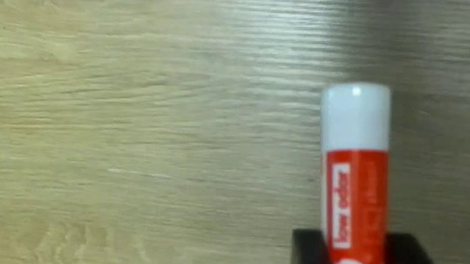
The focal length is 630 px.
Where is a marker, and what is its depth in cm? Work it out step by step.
Pixel: (357, 188)
Endpoints: (322, 219), (386, 220)
Span in pixels = √((386 − 322)² + (220 − 219)²) = 64 px
Real span ≈ 1.7 cm
Depth = focal length × real span / span in pixels = 630 × 1.7 / 64 = 16.7 cm
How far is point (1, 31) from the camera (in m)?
0.433
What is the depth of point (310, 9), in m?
0.399
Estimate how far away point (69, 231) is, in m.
0.427
